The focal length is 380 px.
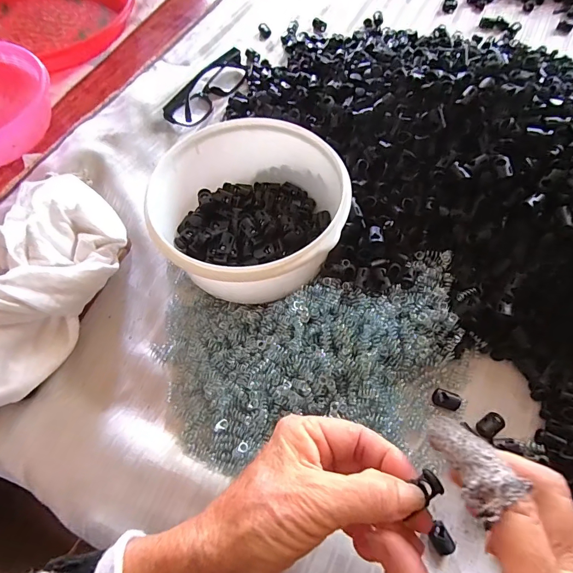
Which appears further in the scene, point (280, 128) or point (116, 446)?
point (280, 128)

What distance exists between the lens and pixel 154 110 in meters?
0.437

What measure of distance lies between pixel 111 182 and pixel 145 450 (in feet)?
0.888

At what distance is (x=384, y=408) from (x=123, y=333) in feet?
0.756

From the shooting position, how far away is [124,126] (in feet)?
1.400

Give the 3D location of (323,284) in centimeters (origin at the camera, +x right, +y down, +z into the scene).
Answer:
(3.2, -0.2, 32.1)

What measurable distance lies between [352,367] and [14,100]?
1.737 ft

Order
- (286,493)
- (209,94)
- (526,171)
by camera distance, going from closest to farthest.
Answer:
(286,493)
(526,171)
(209,94)

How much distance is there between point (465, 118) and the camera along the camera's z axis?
32.8 centimetres

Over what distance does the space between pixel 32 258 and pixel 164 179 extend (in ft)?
0.404

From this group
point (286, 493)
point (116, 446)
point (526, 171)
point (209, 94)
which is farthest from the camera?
point (209, 94)

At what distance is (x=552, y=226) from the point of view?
0.306m

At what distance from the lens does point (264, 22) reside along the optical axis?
0.543m

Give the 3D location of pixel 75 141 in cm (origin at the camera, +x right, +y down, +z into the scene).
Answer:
(-23.8, -16.3, 42.8)

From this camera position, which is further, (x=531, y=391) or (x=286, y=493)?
(x=531, y=391)

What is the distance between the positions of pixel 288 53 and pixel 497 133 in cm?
31.3

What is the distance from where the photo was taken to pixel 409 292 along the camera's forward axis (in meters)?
0.318

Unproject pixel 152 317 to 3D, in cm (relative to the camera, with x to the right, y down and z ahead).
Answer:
(-12.0, 2.8, 34.1)

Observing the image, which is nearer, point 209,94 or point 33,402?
point 33,402

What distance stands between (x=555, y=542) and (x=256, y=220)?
0.286 meters

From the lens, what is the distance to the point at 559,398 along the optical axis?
0.298 m

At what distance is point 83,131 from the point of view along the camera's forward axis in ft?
1.440

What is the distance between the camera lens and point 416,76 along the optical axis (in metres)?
0.351
